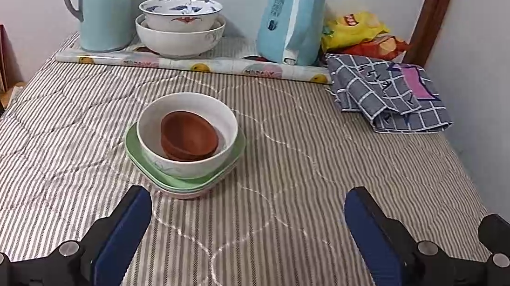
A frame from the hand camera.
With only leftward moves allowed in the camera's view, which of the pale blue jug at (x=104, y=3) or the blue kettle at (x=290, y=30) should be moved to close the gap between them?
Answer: the blue kettle
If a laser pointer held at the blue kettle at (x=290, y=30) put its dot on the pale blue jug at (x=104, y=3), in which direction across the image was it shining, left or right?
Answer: left
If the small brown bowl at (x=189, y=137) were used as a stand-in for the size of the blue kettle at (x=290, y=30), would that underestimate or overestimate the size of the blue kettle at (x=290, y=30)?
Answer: underestimate
